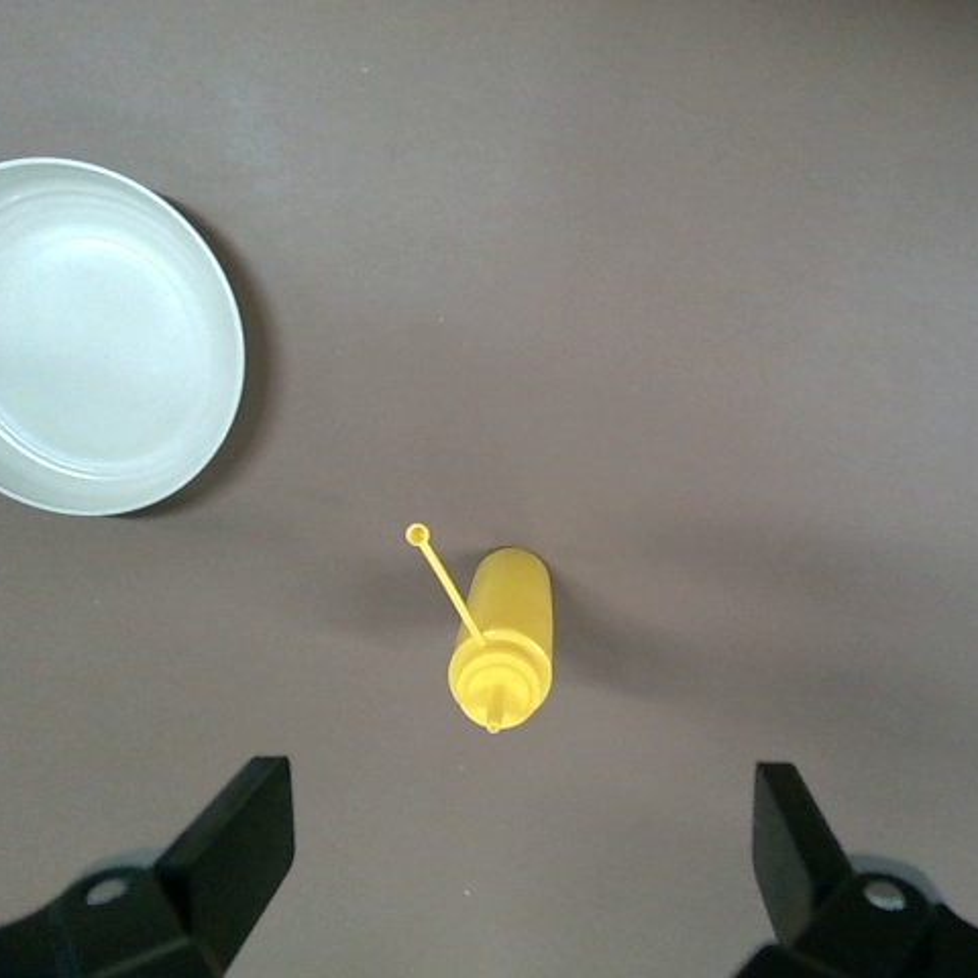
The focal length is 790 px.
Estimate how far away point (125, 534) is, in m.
0.490
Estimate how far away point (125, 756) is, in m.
0.521
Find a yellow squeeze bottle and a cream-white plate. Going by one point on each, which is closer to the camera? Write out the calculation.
Yellow squeeze bottle: pixel (502, 663), depth ~ 35.1 cm
Cream-white plate: pixel (84, 351), depth ~ 46.1 cm
Depths: 35.1 < 46.1
Closer: yellow squeeze bottle
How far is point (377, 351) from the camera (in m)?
0.467
